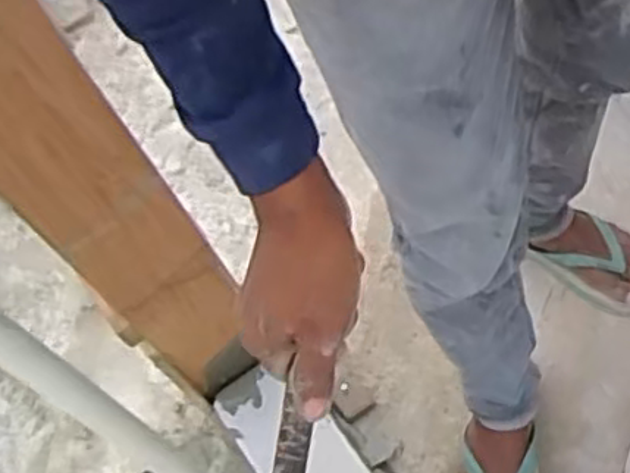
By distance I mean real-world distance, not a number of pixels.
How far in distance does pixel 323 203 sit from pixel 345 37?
0.140 m

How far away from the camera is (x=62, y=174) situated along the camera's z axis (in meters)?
0.730

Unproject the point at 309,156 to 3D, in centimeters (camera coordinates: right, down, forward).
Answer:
(-0.1, -4.1, 48.9)

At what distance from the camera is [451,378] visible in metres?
1.164

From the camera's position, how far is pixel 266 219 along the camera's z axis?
0.505 metres

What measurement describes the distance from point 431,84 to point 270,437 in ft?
1.667

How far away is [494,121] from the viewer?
2.147ft

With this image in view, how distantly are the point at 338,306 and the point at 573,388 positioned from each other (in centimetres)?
69.5

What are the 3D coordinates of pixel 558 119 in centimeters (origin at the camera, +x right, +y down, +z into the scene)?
(26.3, -12.6, 94.6)

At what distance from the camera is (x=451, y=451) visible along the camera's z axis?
1108 mm

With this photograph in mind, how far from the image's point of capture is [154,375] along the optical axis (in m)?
1.279

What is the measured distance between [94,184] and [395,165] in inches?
9.96

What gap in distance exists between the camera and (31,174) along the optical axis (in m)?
0.715

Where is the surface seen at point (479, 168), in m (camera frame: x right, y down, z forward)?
(0.125, -0.052, 0.670)

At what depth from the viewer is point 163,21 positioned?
0.451m

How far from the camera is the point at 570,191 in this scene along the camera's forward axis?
3.594 feet
